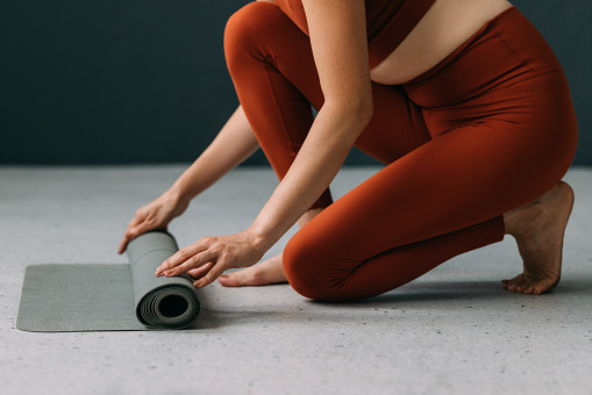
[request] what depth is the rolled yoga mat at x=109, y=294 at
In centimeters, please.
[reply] 184 centimeters
